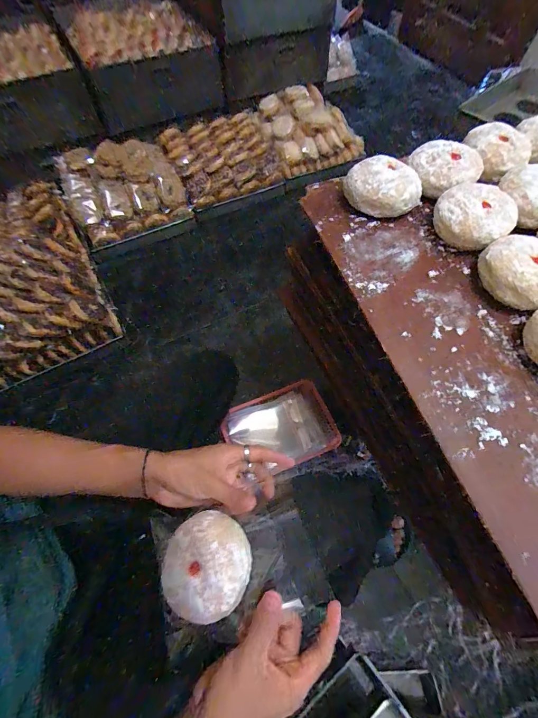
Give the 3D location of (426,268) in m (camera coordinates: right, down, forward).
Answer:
(0.189, -0.109, 0.383)

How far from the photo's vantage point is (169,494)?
0.331 m

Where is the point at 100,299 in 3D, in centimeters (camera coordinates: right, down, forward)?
(-53.8, -19.0, 102.0)

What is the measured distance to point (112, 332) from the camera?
3.164 ft

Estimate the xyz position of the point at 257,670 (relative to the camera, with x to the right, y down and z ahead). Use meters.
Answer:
(-0.010, 0.257, 0.265)

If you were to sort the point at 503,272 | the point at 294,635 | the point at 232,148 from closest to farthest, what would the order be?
the point at 294,635 → the point at 503,272 → the point at 232,148

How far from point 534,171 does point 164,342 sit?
99.2 centimetres

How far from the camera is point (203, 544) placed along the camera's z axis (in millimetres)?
306

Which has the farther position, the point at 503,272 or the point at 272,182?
the point at 272,182

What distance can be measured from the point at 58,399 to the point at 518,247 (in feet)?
3.779

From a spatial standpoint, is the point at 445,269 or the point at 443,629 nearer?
the point at 445,269

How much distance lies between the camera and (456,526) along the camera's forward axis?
722mm

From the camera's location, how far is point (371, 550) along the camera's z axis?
759 mm

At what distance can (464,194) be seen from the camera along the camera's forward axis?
380 millimetres

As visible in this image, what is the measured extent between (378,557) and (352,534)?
7.1 centimetres

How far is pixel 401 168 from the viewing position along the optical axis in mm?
398

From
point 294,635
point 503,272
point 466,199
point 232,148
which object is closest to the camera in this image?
point 294,635

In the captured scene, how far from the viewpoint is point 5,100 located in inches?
47.73

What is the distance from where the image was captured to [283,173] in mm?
1327

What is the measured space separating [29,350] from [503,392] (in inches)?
42.12

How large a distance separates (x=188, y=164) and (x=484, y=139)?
1.111 meters

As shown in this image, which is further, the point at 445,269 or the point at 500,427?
the point at 445,269

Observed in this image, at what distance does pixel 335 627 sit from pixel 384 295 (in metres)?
0.331
